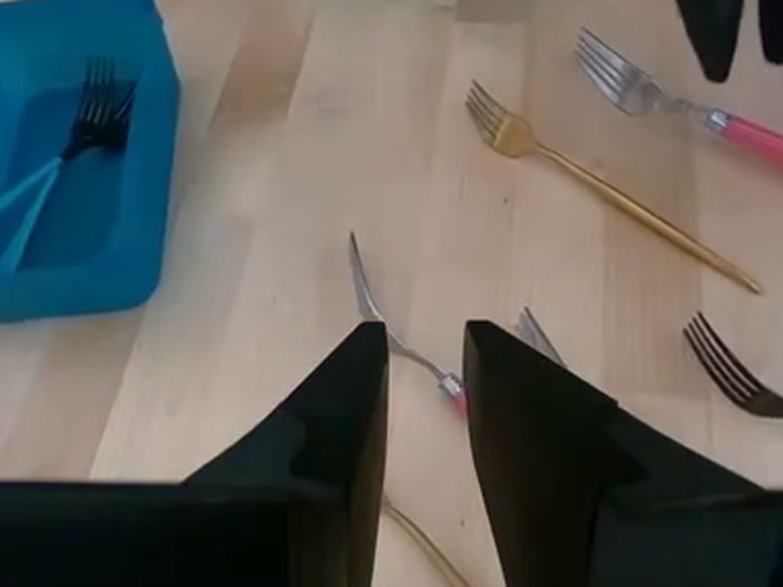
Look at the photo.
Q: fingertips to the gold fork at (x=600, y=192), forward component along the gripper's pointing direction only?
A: 9.8 inches
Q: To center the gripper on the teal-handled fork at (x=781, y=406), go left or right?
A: right
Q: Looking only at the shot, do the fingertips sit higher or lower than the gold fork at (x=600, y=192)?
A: lower
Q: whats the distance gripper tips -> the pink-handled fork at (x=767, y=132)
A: 12.8 inches
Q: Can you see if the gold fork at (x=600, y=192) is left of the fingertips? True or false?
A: false
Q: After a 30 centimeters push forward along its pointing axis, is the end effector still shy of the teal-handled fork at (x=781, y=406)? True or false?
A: false
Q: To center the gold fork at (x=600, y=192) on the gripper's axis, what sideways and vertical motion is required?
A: right 4.7 inches and down 1.9 inches
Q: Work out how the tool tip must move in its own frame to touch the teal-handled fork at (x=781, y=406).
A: right 6.8 inches, down 4.5 inches and forward 5.9 inches
